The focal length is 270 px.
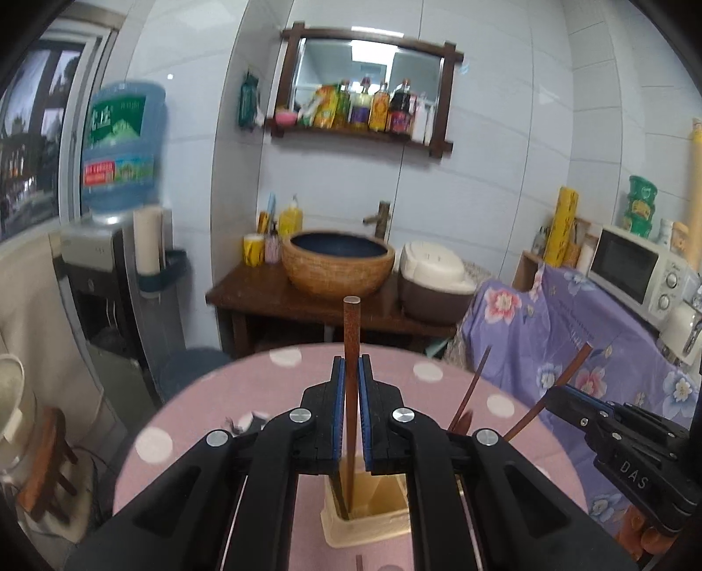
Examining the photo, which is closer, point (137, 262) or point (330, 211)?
point (137, 262)

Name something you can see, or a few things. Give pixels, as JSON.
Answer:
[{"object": "cream utensil holder", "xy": [377, 514]}, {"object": "brown chopstick", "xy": [351, 333]}]

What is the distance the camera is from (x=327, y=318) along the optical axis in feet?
2.523

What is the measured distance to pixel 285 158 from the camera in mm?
1004

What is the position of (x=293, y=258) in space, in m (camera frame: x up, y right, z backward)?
(0.106, -0.172, -0.782)

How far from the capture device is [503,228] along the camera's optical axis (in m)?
1.101

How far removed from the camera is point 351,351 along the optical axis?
0.119 metres

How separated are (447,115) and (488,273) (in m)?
0.699

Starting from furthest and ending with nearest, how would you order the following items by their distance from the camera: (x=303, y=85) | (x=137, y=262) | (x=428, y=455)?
(x=303, y=85) → (x=137, y=262) → (x=428, y=455)

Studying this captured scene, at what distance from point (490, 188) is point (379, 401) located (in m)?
1.229

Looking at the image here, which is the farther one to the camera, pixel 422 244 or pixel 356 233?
pixel 356 233

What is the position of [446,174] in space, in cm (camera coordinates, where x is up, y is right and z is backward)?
(51.2, 40.5, -101.5)

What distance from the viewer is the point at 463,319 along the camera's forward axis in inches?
31.92

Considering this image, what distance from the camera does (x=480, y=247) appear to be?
114.7 centimetres

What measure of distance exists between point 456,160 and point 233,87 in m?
0.908

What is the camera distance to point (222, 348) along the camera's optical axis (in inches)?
36.42

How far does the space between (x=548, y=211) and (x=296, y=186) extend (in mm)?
1224

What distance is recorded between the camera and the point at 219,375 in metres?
0.470
